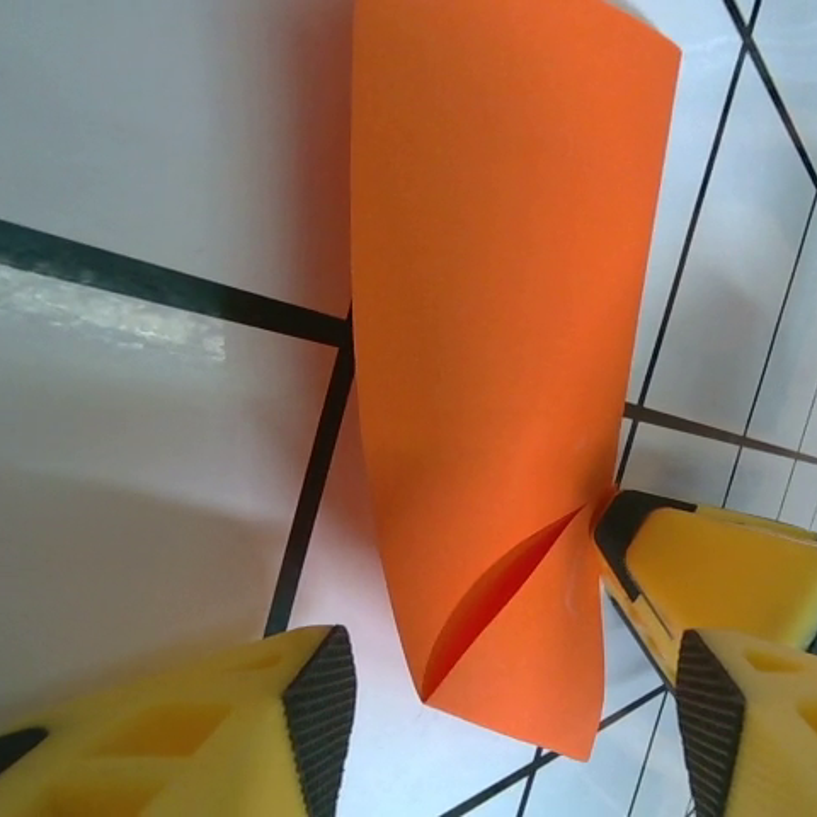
What tool-frame translation puts the tip on the orange paper sheet at pixel <511, 131> in cm? -> Left 0.1 cm; up 6.5 cm; forward 4.0 cm.
